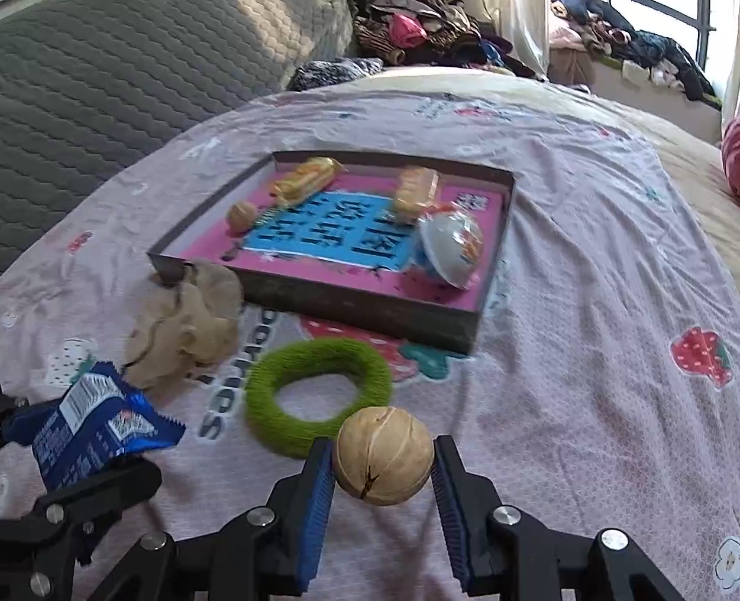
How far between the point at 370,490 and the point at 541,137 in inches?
23.14

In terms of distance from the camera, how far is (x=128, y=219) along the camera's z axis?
428 mm

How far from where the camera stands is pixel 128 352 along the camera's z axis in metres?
0.207

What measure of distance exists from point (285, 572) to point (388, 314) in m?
0.177

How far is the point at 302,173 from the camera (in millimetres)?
384

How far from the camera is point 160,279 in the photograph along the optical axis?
0.317 meters

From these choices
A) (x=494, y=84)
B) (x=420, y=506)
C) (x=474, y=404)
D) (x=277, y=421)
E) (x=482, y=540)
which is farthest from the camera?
(x=494, y=84)

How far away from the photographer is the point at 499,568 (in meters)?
0.058

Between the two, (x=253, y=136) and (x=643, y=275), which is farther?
(x=253, y=136)

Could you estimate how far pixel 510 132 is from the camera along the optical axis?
1.670ft

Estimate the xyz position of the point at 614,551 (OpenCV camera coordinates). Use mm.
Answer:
(54, 53, 51)

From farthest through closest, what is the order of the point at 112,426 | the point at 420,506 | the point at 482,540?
the point at 420,506, the point at 112,426, the point at 482,540

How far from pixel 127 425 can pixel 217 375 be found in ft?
0.361

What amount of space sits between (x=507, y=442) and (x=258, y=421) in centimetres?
12.7

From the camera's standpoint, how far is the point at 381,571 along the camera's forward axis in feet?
0.397

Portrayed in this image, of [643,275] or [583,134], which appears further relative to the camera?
[583,134]

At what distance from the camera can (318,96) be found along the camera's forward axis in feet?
2.613

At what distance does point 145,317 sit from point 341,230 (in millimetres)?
186

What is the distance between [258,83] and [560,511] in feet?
4.149

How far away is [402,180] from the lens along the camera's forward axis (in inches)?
13.46

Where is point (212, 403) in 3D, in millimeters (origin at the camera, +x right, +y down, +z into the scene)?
(-97, 60, 201)

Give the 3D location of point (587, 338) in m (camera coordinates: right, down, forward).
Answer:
(0.145, 0.021, 0.211)

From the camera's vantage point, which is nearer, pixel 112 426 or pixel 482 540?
pixel 482 540
